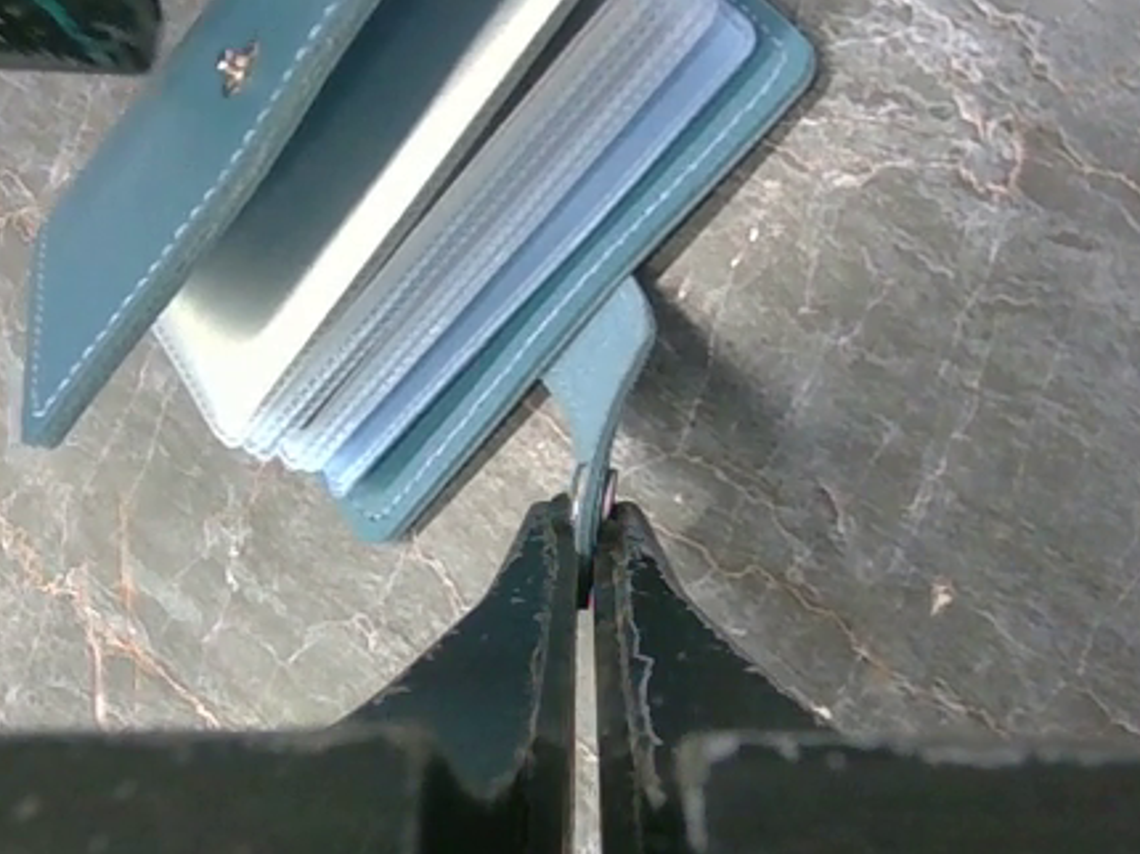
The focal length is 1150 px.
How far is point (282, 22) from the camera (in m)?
0.136
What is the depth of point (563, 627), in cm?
10.1
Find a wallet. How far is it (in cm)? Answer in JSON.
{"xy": [478, 72], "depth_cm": 14.3}
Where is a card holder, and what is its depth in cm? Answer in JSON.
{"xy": [462, 351], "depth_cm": 16.9}
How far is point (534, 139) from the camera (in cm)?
15.2
